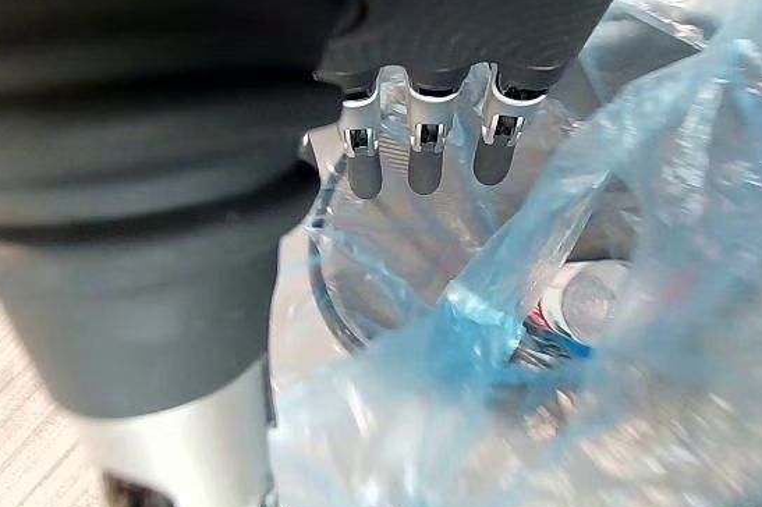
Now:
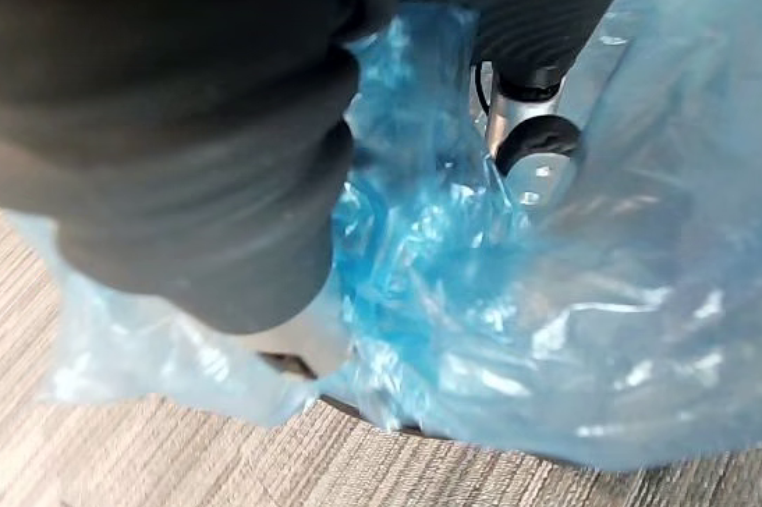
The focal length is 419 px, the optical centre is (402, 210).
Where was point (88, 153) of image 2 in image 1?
on the gripper
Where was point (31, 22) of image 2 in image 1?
on the gripper
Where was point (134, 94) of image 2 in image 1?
on the gripper
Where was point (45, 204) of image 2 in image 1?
on the gripper
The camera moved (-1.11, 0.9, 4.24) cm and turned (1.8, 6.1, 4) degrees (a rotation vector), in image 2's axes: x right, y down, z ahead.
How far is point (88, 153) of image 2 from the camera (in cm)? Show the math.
In image 1: it moves with the camera, so can't triangulate
Depth ~ 5.1 cm
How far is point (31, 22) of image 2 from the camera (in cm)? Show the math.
In image 1: it moves with the camera, so can't triangulate
Depth ~ 4.2 cm
